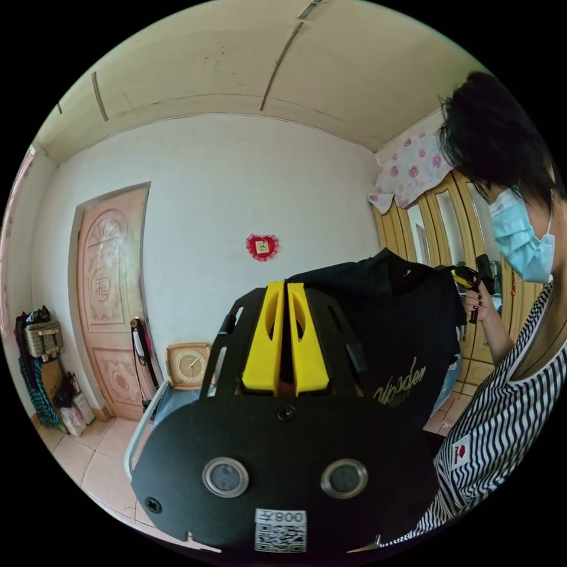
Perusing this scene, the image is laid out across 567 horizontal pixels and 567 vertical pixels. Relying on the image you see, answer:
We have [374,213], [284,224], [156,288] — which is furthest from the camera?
[374,213]

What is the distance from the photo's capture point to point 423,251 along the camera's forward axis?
175.5 cm

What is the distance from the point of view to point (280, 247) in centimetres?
179.0

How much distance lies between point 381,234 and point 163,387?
3491 millimetres

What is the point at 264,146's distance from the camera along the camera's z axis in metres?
1.673

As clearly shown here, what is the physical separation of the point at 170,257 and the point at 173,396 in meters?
1.460

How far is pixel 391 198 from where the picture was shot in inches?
76.65

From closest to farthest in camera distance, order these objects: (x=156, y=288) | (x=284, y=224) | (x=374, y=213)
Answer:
(x=156, y=288) < (x=284, y=224) < (x=374, y=213)

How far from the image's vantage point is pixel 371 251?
2.276 metres

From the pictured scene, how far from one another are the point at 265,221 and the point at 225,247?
1.698 ft

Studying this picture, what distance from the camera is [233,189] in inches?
62.26

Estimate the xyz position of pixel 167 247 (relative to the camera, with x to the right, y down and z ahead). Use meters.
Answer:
(-1.181, -0.415, 1.390)

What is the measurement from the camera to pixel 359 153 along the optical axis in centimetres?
224.6

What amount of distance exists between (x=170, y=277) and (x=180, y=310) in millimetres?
342

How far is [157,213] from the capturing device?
1.331 meters

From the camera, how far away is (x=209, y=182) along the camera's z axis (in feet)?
4.904

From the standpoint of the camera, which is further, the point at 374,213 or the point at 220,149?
the point at 374,213

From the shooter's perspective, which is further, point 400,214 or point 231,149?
point 400,214

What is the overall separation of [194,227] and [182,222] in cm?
14.6

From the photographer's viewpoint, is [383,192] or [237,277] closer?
[237,277]

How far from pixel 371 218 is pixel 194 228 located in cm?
247.8

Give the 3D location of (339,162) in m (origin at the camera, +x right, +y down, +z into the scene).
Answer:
(0.840, -1.964, 2.066)

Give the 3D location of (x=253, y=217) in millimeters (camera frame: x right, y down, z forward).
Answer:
(-346, -767, 1671)
